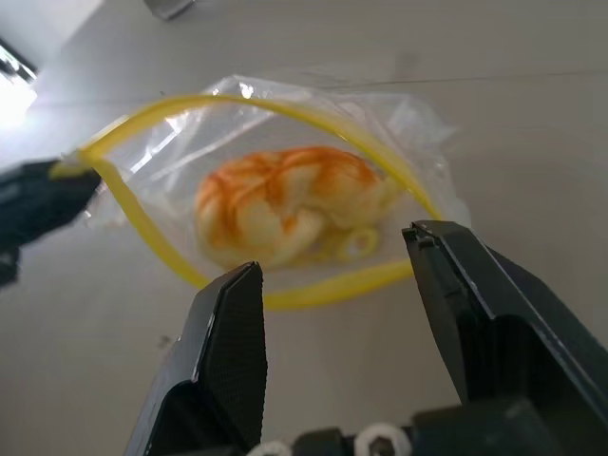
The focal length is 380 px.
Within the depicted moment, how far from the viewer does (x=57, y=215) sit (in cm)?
16.9

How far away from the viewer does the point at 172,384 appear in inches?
2.41

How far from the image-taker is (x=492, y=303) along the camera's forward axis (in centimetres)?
6.1

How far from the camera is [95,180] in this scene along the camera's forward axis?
0.549ft

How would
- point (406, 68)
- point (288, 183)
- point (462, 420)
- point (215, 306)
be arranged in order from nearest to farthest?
1. point (462, 420)
2. point (215, 306)
3. point (288, 183)
4. point (406, 68)

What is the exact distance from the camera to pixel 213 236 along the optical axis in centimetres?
16.3

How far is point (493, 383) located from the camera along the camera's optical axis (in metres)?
0.063

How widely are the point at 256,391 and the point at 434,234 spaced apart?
0.166 feet

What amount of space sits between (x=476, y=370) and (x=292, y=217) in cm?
10.4

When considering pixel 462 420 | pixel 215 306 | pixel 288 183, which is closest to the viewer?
pixel 462 420

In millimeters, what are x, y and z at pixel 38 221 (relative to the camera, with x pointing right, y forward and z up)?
(-119, 167, 3)

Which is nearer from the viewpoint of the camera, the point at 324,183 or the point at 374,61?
the point at 324,183

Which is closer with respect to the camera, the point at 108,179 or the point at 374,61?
the point at 108,179

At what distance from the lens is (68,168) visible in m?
0.166

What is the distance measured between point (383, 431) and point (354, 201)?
0.116m

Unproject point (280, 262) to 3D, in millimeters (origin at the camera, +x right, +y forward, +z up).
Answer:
(-9, 164, -15)

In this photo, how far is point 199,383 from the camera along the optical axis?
60 millimetres

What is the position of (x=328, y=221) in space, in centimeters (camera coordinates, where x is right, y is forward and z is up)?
(1.2, 16.5, 0.3)

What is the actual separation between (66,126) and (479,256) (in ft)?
1.681

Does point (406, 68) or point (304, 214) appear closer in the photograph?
point (304, 214)

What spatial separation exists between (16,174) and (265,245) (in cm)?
11.8

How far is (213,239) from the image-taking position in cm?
16.4
